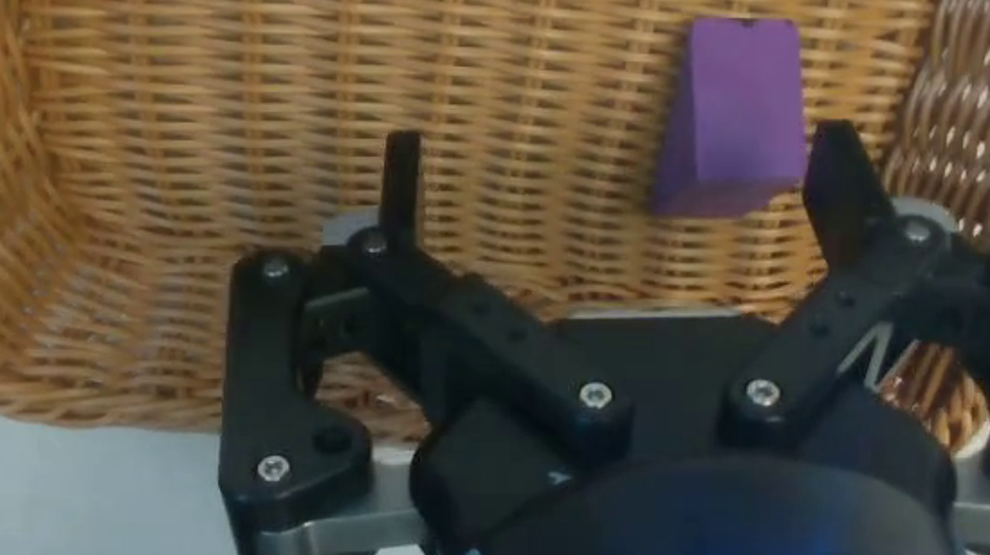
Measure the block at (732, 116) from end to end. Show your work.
Real size: about 5.5 cm
Endpoints: (729, 217), (735, 21)
Size in pixels = sqrt((735 - 729)^2 + (217 - 21)^2) = 196 px
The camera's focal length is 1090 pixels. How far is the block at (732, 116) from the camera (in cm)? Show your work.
Distance from the camera = focal length * real size / size in pixels = 1090 * 5.5 / 196 = 30.6 cm
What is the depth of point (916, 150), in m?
0.301
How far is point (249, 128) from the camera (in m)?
0.305
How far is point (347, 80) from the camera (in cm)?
29.8
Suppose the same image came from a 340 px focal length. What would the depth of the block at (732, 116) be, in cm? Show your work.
Distance from the camera = focal length * real size / size in pixels = 340 * 5.5 / 196 = 9.5 cm
